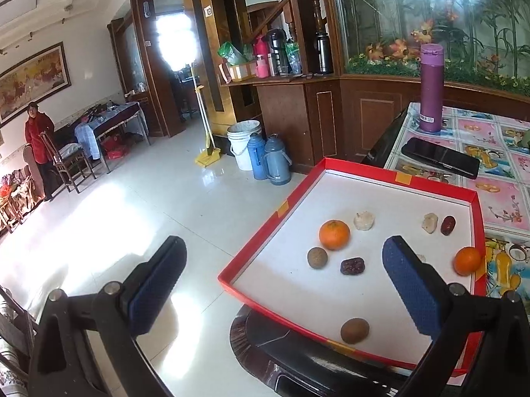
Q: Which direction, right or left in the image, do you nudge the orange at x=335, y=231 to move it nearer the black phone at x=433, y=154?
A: right
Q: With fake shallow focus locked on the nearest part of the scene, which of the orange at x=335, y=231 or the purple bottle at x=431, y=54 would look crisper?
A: the orange
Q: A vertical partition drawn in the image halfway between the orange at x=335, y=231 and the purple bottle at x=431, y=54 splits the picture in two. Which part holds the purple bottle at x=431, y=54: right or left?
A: right
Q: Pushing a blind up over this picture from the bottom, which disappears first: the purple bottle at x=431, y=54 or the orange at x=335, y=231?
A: the orange
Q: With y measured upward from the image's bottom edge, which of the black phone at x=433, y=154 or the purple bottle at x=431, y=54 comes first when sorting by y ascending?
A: the black phone
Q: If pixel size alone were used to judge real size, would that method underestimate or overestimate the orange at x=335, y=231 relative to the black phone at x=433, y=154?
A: overestimate
